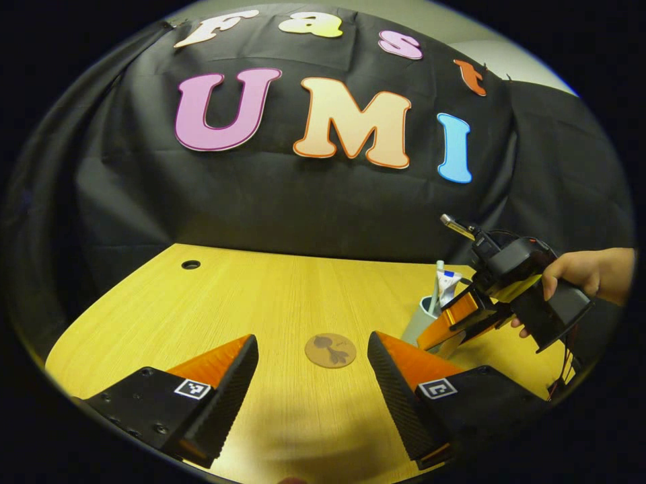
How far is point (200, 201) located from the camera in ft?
1.682

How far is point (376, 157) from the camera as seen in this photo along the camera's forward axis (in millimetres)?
553

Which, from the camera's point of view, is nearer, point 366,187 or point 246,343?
point 246,343

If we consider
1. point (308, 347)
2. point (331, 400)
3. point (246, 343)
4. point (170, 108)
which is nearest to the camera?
point (246, 343)

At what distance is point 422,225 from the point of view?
65.5 cm

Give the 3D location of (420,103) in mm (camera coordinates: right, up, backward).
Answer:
(324, 513, -511)

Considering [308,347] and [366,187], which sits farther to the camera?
[366,187]

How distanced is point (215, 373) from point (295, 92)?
63.0 cm

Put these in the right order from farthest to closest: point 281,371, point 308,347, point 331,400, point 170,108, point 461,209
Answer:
point 461,209
point 170,108
point 308,347
point 281,371
point 331,400

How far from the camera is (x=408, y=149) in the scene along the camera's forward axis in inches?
22.05

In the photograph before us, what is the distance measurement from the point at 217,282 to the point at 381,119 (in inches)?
25.18

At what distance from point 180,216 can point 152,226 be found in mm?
113

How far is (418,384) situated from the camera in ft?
0.224

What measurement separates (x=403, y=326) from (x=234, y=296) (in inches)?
12.66

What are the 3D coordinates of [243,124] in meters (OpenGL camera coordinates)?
(-0.195, 0.337, -0.441)

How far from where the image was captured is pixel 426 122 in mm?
535

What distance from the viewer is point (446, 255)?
27.98 inches

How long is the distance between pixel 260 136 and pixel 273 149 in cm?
5.4

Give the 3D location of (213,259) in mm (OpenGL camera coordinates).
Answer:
(-281, -52, -504)

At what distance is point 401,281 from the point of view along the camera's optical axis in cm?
53.6

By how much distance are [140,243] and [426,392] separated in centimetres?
76.5

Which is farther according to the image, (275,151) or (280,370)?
(275,151)

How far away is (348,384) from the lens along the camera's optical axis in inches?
8.55
